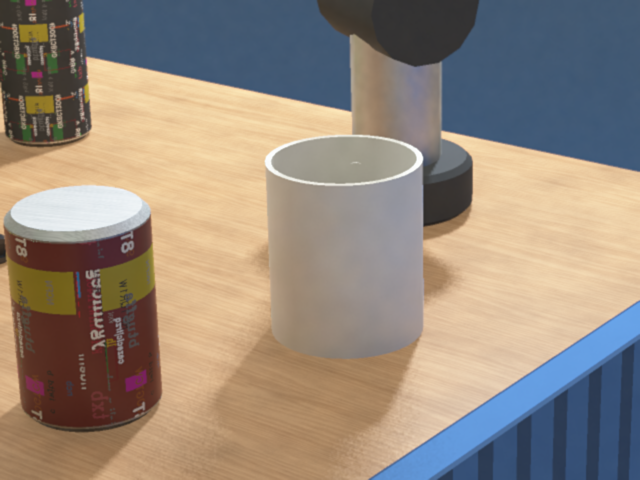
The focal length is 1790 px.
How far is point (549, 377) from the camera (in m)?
0.713
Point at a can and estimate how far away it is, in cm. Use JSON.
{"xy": [84, 307], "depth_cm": 88.3}
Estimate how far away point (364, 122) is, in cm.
117.2
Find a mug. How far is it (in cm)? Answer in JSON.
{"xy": [345, 245], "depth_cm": 96.2}
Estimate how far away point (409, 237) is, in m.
0.979
